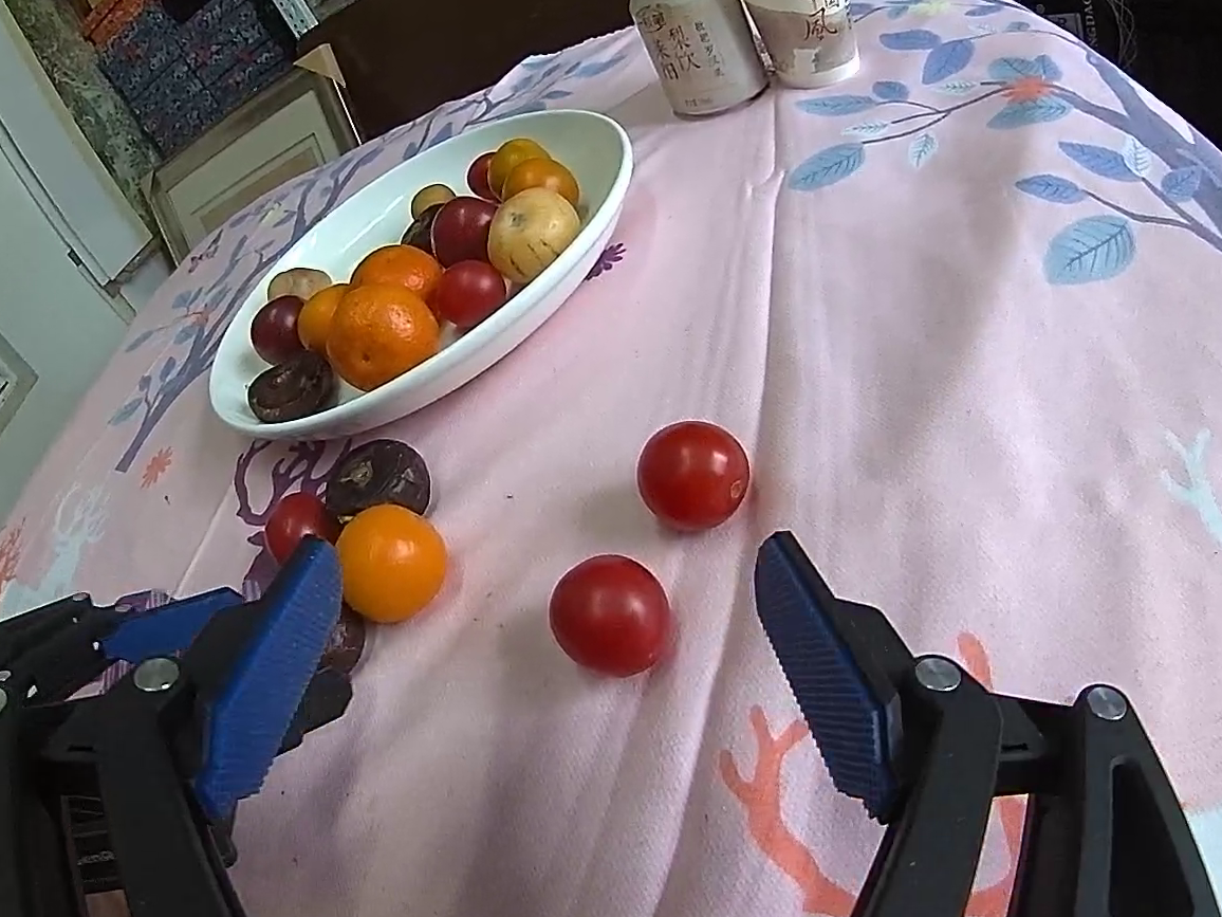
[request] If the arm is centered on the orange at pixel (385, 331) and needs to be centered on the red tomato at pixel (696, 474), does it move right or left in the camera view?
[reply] right
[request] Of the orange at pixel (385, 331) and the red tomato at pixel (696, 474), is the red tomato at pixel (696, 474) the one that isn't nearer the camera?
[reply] no
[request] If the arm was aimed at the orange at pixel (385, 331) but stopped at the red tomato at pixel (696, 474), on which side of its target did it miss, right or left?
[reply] right
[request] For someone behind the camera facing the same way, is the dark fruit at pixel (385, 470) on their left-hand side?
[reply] yes
